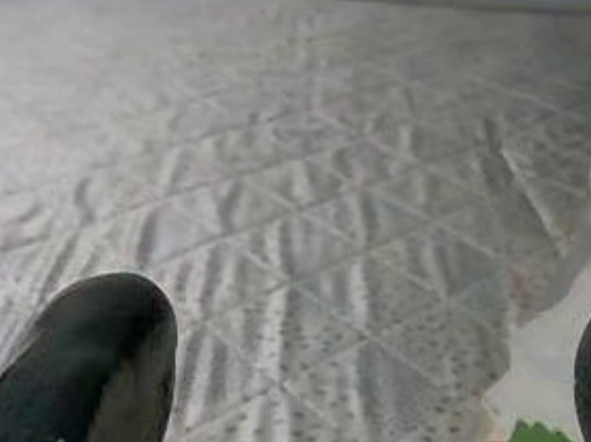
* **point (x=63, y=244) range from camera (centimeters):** 81.5
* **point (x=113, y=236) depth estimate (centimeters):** 82.9
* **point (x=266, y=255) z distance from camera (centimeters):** 81.5
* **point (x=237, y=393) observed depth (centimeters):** 65.0
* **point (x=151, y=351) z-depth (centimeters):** 9.1
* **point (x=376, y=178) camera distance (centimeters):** 96.2
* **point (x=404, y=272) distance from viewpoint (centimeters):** 80.5
